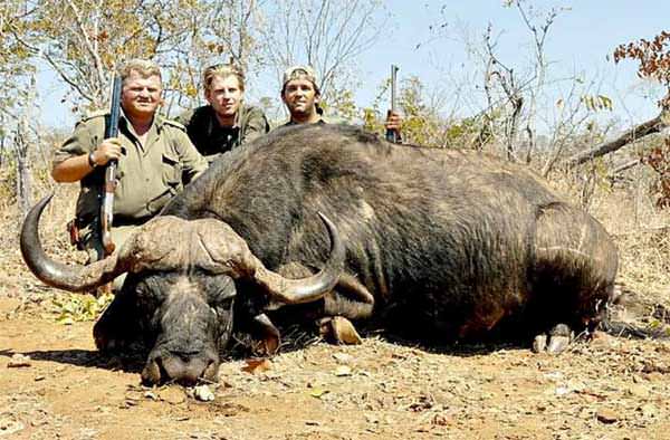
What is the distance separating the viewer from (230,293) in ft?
16.4

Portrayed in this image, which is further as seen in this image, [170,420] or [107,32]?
[107,32]

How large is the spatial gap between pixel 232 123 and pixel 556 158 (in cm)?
609

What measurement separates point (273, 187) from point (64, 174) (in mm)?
2266

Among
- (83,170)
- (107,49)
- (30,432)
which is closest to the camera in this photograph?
(30,432)

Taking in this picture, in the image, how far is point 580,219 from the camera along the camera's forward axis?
20.6 feet

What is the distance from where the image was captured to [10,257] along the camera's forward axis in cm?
995

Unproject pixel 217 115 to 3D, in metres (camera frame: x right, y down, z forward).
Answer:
(-1.16, -1.03, 8.31)

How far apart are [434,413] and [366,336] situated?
5.87 feet

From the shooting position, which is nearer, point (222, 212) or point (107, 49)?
point (222, 212)

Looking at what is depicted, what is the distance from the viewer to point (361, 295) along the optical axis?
241 inches

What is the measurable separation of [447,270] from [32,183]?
388 inches

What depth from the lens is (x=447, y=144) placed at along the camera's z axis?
553 inches

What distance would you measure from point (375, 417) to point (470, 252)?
2.06 m

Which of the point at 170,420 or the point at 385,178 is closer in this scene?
the point at 170,420

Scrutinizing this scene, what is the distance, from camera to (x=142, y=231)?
5.04 metres

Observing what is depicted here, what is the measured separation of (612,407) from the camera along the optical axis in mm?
4590

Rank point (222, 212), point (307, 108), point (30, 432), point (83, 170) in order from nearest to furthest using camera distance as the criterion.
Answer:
point (30, 432) → point (222, 212) → point (83, 170) → point (307, 108)

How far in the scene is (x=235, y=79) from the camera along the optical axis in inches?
311

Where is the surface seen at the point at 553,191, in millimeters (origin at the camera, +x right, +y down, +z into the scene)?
(1707, -223, 6598)

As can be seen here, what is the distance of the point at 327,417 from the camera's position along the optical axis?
441 cm

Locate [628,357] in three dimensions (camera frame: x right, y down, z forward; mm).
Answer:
(2000, 941, 5758)

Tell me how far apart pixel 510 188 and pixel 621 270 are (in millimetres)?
3535
